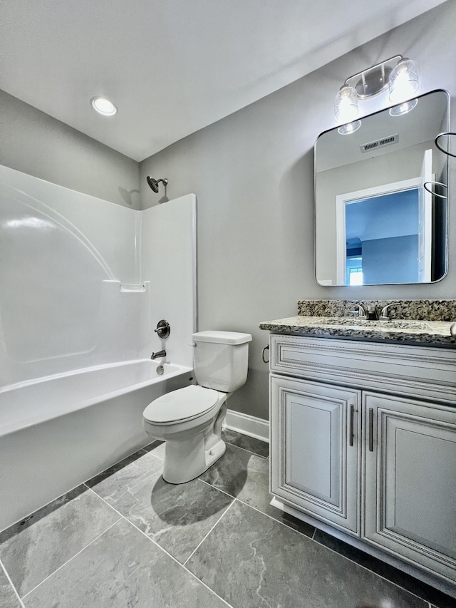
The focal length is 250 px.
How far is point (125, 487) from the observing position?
1378mm

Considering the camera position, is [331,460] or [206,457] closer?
[331,460]

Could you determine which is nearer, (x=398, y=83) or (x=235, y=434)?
(x=398, y=83)

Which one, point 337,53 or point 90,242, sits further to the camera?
point 90,242

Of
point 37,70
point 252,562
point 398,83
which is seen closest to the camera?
point 252,562

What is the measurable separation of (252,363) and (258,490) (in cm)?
76

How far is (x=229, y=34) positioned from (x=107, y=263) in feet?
5.89

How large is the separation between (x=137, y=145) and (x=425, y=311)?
2.58 m

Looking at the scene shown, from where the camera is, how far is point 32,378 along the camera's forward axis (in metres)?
1.77

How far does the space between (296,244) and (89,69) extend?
1703 millimetres

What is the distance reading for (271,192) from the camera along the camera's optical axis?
1.74 meters

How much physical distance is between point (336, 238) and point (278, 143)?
0.80 metres

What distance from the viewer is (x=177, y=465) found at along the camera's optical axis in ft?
4.62

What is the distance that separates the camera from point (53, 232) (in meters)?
1.89

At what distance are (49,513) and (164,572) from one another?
0.68 m

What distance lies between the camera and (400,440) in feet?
2.83

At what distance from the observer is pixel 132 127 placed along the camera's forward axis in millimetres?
2053

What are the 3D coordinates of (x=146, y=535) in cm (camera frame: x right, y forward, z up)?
(-36, 109, -102)

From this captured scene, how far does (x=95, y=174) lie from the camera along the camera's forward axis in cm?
222

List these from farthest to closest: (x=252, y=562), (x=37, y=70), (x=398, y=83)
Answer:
(x=37, y=70)
(x=398, y=83)
(x=252, y=562)

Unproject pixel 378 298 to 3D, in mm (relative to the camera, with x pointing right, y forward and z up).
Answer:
(835, 1375, 32)

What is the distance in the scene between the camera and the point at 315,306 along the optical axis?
60.7 inches

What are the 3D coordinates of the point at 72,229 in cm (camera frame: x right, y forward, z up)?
(-126, 200, 60)
